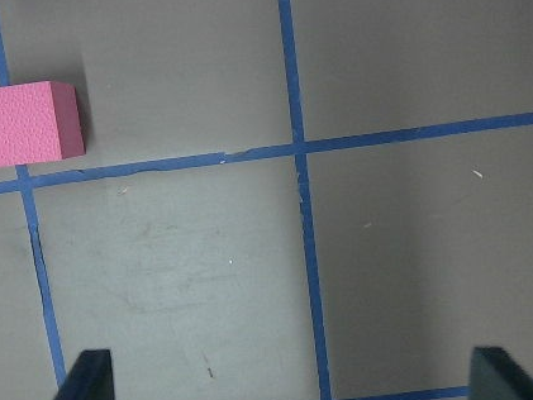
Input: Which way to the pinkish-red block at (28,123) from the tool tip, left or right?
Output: left
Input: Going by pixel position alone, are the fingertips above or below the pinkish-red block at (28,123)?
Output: below
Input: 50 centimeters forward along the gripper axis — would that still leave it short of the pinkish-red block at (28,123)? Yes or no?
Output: no
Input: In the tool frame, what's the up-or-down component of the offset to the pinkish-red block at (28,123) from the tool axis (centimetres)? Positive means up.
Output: 4.6
